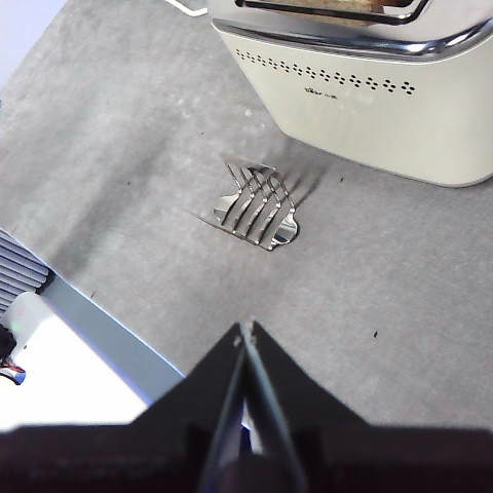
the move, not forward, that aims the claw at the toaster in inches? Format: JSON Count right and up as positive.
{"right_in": 4.5, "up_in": 2.2}
